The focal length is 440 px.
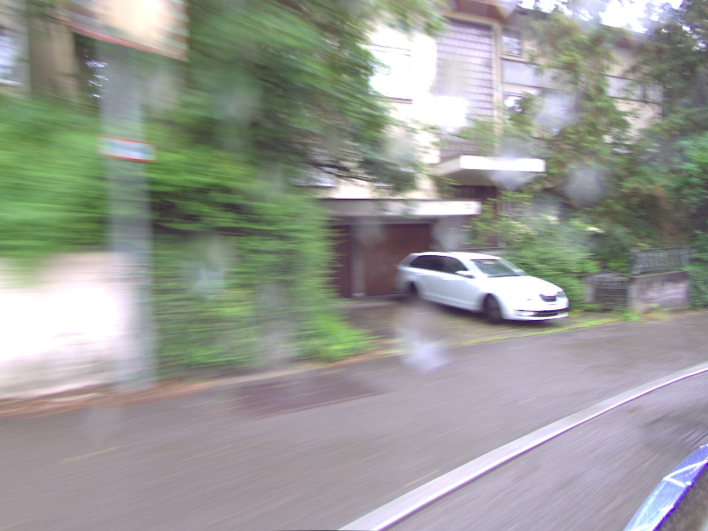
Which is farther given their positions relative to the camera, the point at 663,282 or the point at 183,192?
the point at 663,282

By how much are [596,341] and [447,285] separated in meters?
3.65

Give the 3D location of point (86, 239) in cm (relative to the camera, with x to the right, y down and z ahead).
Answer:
(-266, -25, 421)

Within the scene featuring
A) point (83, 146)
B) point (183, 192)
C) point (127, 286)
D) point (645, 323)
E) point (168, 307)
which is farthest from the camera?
point (645, 323)

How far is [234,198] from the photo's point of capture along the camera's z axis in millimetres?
5051

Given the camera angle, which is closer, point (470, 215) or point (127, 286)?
point (127, 286)

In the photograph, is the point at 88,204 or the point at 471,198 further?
the point at 471,198

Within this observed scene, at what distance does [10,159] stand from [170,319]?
3.06 m

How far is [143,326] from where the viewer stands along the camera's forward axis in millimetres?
4673

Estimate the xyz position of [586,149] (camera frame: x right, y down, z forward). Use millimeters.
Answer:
(7710, -3711, 15104)

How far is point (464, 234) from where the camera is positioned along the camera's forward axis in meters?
13.3

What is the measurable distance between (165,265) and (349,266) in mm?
9428

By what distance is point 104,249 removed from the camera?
4517 millimetres

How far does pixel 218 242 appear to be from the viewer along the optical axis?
5282 mm

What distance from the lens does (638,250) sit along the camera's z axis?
45.4 ft

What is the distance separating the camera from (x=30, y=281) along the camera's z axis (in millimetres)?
3954

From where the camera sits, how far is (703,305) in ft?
42.0

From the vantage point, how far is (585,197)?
1673 cm

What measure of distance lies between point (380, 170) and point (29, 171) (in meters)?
4.71

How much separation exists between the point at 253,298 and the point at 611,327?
799 cm

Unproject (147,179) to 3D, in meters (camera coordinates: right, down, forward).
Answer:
(-2.23, -0.89, 4.58)

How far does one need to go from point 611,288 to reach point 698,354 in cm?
639

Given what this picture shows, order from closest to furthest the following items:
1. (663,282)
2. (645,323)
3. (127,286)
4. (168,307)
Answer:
1. (127,286)
2. (168,307)
3. (645,323)
4. (663,282)
